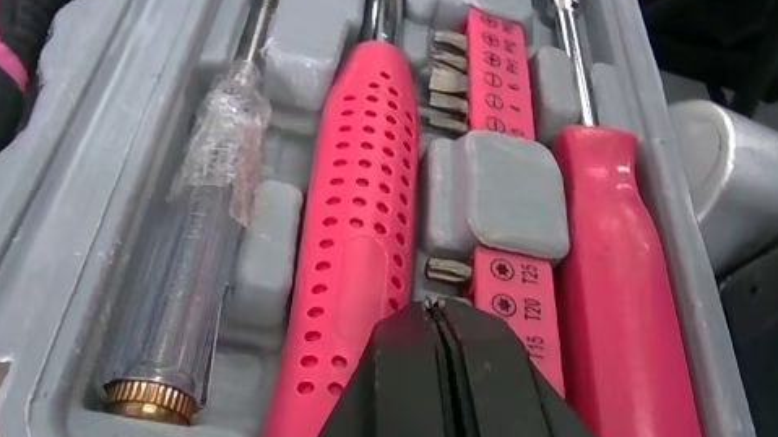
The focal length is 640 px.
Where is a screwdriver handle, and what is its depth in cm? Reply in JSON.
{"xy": [629, 380], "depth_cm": 10.8}
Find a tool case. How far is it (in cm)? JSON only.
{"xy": [30, 296], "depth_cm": 9.3}
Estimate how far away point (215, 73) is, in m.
0.128
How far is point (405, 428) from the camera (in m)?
0.062
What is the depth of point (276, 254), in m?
0.116
